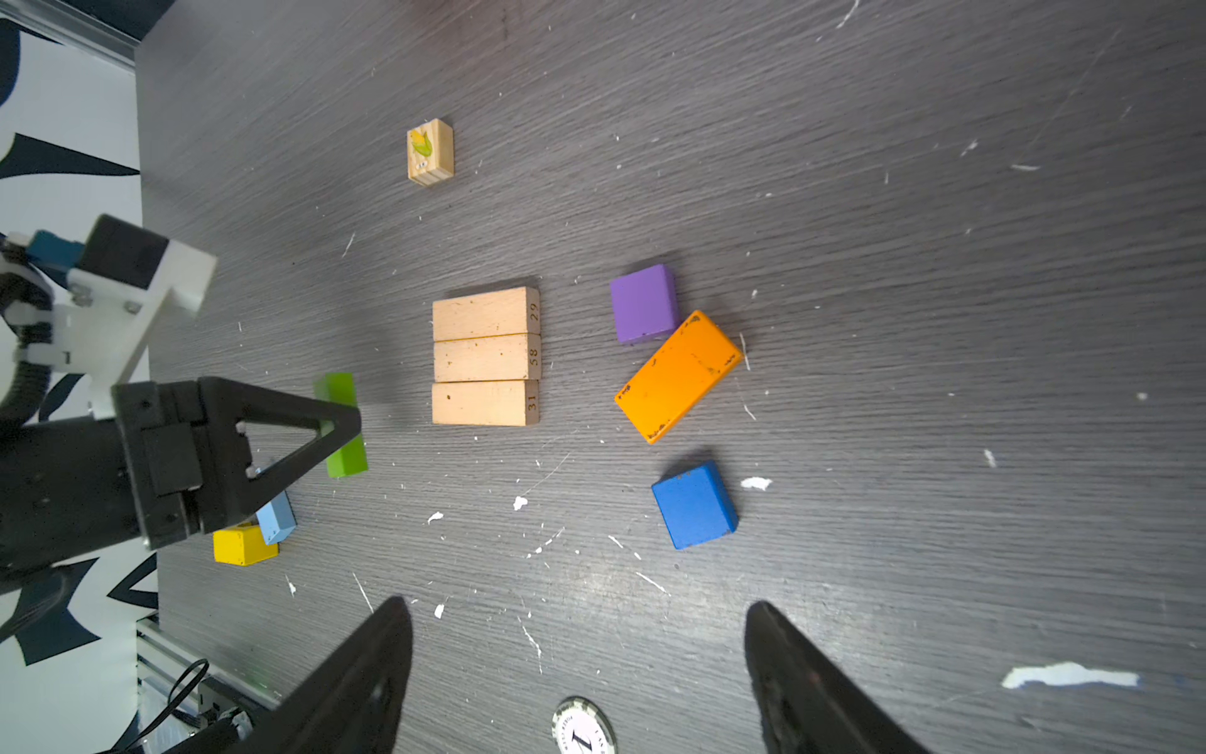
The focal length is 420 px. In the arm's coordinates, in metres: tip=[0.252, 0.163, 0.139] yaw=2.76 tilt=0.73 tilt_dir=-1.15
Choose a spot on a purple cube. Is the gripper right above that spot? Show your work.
Purple cube: at (642, 300)
Going straight down, the gripper lands at: (708, 503)
Offset right in the picture ≈ -0.030 m
Offset up in the picture ≈ 0.089 m
Picture right, in the arm's axes = (cos(yaw), sin(yaw)) = (cos(2.76), sin(2.76)) = (-0.928, 0.372)
Picture up, in the arm's axes = (-sin(yaw), cos(yaw)) = (-0.372, -0.928)
Move = offset right * picture right + offset up * picture up = -0.030 * (-0.928, 0.372) + 0.089 * (-0.372, -0.928) = (-0.005, -0.094) m
Goal = tip + move = (0.252, 0.163) + (-0.005, -0.094) = (0.247, 0.069) m
Distance to move = sqrt((-0.005)^2 + (-0.094)^2) = 0.094 m
Lined up (within 0.02 m)? 0.094 >= 0.02, so no
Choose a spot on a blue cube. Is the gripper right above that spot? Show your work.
Blue cube: at (693, 498)
Going straight down, the gripper lands at: (708, 503)
Offset right in the picture ≈ -0.006 m
Offset up in the picture ≈ 0.002 m
Picture right, in the arm's axes = (cos(yaw), sin(yaw)) = (cos(2.76), sin(2.76)) = (-0.928, 0.372)
Picture up, in the arm's axes = (-sin(yaw), cos(yaw)) = (-0.372, -0.928)
Move = offset right * picture right + offset up * picture up = -0.006 * (-0.928, 0.372) + 0.002 * (-0.372, -0.928) = (0.005, -0.004) m
Goal = tip + move = (0.252, 0.163) + (0.005, -0.004) = (0.257, 0.159) m
Distance to move = sqrt(0.005^2 + (-0.004)^2) = 0.006 m
Lined up (within 0.02 m)? 0.006 < 0.02, so yes
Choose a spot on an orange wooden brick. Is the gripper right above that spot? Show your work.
Orange wooden brick: at (697, 357)
Going straight down, the gripper lands at: (708, 503)
Offset right in the picture ≈ -0.005 m
Offset up in the picture ≈ 0.063 m
Picture right, in the arm's axes = (cos(yaw), sin(yaw)) = (cos(2.76), sin(2.76)) = (-0.928, 0.372)
Picture up, in the arm's axes = (-sin(yaw), cos(yaw)) = (-0.372, -0.928)
Move = offset right * picture right + offset up * picture up = -0.005 * (-0.928, 0.372) + 0.063 * (-0.372, -0.928) = (-0.019, -0.060) m
Goal = tip + move = (0.252, 0.163) + (-0.019, -0.060) = (0.233, 0.103) m
Distance to move = sqrt((-0.019)^2 + (-0.060)^2) = 0.063 m
Lined up (within 0.02 m)? 0.063 >= 0.02, so no
